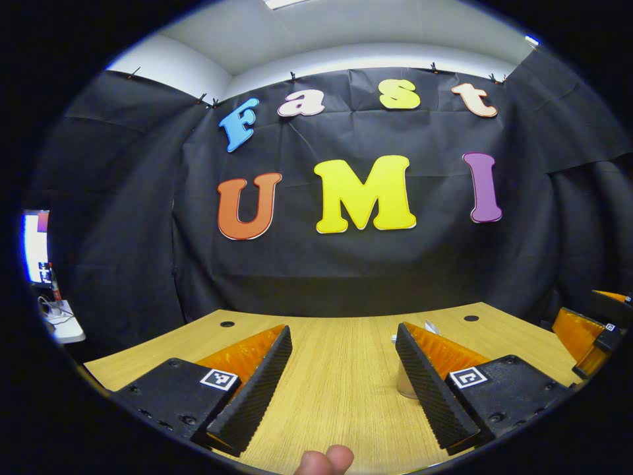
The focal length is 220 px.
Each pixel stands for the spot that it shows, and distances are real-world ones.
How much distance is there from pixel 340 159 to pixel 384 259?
26.7 centimetres

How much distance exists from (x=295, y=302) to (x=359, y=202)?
29.3cm

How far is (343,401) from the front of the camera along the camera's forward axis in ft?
0.551

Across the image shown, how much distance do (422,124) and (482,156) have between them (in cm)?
17.3

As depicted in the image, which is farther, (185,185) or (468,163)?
(185,185)

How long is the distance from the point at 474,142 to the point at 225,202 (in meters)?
0.650

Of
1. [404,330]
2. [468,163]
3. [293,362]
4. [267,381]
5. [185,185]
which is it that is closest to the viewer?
[267,381]

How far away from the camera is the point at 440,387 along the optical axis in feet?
0.180

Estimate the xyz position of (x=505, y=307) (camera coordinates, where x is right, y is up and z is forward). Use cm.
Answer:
(45.7, -19.7, 33.4)

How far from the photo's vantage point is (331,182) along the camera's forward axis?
443 millimetres

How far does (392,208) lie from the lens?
1.383 ft

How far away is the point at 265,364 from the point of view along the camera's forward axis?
92mm

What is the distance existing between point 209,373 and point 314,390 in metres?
0.197

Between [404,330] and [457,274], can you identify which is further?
[457,274]

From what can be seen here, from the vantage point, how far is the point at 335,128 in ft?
1.416

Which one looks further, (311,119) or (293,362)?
(311,119)

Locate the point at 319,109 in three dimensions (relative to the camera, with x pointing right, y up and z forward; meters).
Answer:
(-0.005, 0.361, 0.434)

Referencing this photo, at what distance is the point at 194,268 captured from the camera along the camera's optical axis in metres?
0.527

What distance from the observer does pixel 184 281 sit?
1.736ft

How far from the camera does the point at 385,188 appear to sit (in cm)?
42.2

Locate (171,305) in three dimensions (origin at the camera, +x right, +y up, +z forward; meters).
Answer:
(-0.428, -0.214, 0.470)

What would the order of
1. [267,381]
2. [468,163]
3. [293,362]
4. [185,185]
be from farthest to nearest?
1. [185,185]
2. [468,163]
3. [293,362]
4. [267,381]

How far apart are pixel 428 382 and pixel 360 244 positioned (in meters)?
0.386
